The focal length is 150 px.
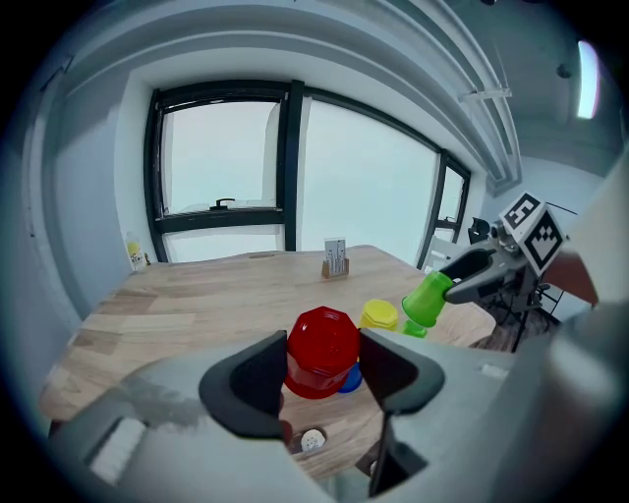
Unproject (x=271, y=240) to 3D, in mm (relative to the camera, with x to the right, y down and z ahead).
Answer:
(-325, -107, 1002)

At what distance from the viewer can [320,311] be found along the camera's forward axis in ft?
0.332

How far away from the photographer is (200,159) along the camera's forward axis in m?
0.683

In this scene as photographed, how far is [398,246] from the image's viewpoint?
59.43 inches

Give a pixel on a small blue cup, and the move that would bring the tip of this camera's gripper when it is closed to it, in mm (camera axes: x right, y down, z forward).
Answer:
[350,381], offset (48, 168, 101)

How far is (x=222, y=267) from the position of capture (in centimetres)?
55.5

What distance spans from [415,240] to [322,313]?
1.898 metres

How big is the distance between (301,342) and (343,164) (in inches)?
46.52

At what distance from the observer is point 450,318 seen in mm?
339

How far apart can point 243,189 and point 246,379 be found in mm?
1045

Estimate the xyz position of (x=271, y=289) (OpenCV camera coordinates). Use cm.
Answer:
(-14.9, 10.8, 45.6)

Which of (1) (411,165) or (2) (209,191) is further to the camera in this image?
(1) (411,165)

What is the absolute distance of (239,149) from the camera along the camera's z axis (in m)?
0.745

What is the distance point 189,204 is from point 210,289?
0.743m

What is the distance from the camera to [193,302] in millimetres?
352

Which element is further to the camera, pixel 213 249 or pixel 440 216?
pixel 440 216

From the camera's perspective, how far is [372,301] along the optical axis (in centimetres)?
19.7

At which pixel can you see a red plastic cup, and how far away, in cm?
(322, 352), 8.2 cm

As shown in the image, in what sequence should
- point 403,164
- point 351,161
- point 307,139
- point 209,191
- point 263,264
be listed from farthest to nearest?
point 403,164 > point 351,161 > point 307,139 > point 209,191 > point 263,264
